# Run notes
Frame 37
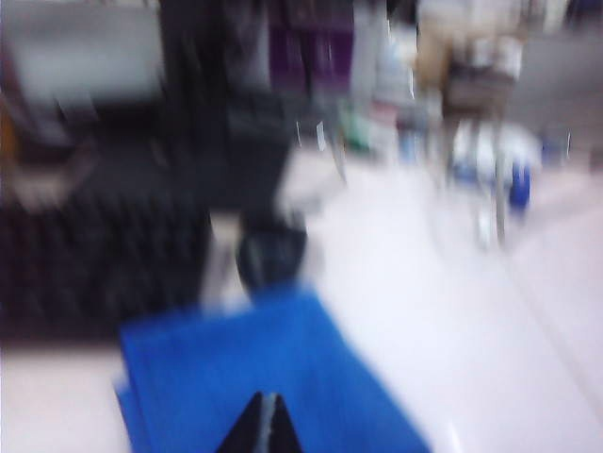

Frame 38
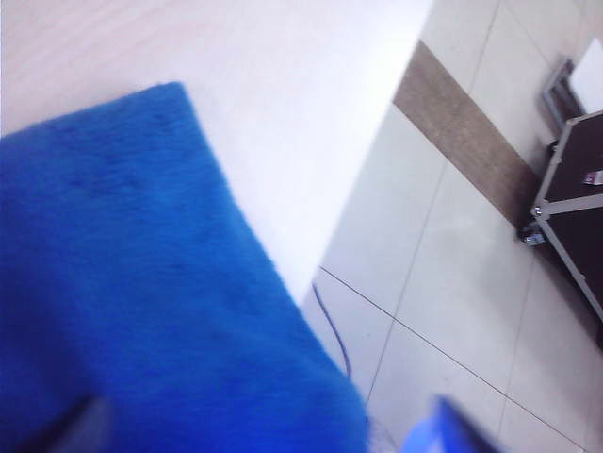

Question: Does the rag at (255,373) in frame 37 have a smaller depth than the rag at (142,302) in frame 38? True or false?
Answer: False

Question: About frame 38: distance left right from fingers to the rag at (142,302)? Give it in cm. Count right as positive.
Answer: -4.7

